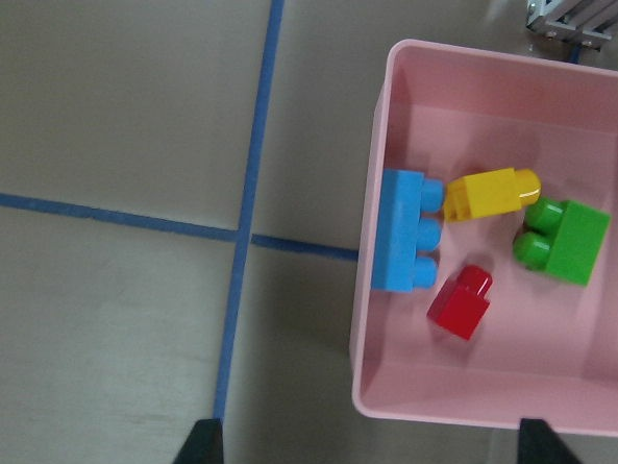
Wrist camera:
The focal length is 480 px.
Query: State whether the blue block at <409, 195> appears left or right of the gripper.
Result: right
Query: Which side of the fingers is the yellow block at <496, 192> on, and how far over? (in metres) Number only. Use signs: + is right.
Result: 0.105
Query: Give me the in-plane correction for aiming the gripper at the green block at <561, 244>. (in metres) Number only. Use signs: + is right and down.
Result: [0.162, -0.038]
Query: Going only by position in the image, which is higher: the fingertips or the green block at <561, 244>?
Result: the green block at <561, 244>
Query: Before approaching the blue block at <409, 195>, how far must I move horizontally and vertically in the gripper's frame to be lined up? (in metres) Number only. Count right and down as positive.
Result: [0.041, -0.077]
